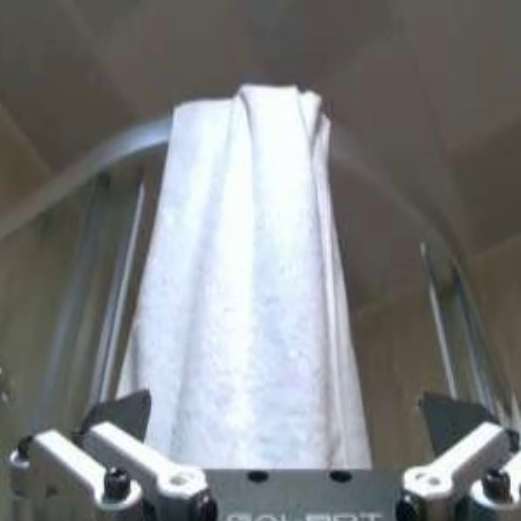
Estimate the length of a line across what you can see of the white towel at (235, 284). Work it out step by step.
True size ≈ 24.6 cm
Endpoints: (138, 297), (340, 272)
Size in pixels = √((340 − 138)² + (297 − 272)²) = 204 px
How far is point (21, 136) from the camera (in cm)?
137.1
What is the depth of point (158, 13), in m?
1.193
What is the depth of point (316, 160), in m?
0.802
